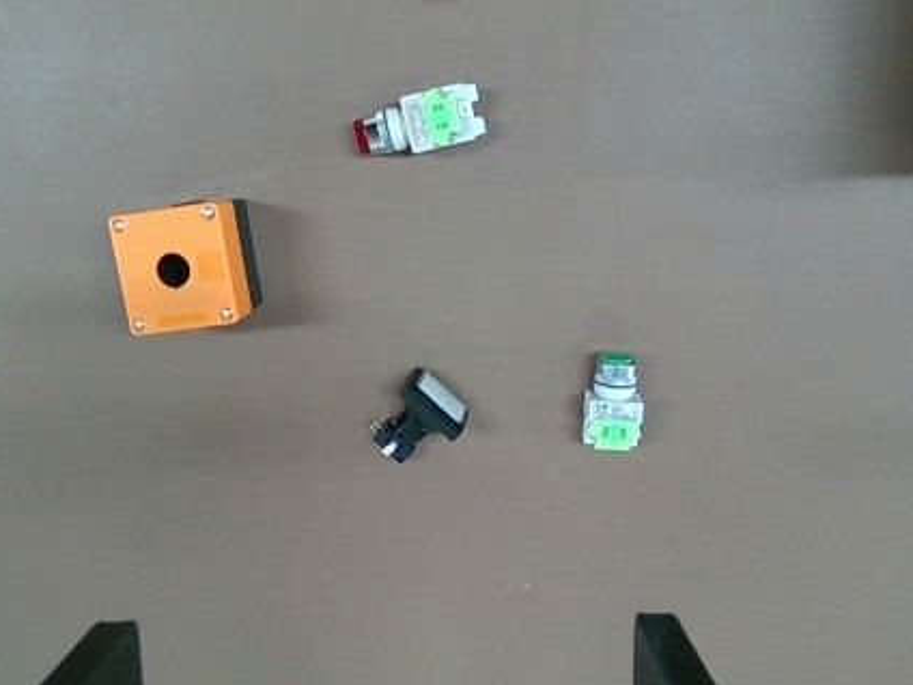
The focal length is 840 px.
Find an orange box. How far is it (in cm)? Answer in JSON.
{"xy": [188, 263], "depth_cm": 52.3}
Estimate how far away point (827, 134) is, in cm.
55.2
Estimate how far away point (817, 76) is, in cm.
54.5
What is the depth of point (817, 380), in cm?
58.5
